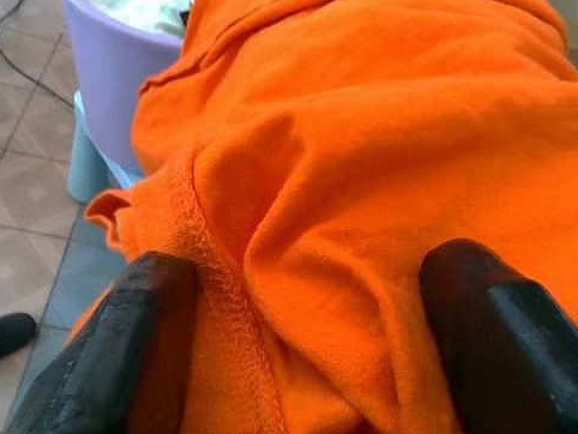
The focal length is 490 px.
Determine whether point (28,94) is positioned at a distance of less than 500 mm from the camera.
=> No
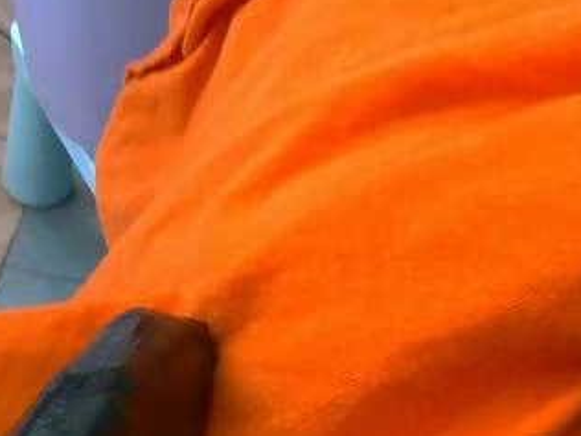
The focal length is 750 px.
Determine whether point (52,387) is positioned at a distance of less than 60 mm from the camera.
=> No
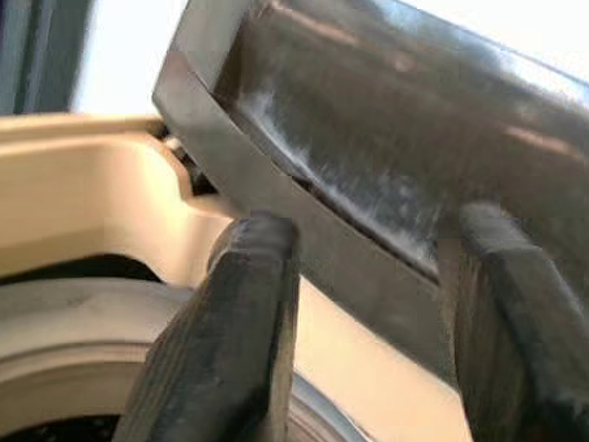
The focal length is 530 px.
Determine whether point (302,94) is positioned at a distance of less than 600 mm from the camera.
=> Yes
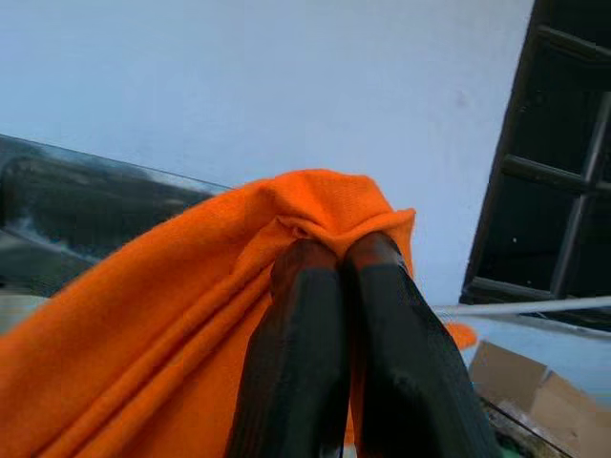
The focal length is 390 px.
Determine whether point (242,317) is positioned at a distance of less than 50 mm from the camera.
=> No
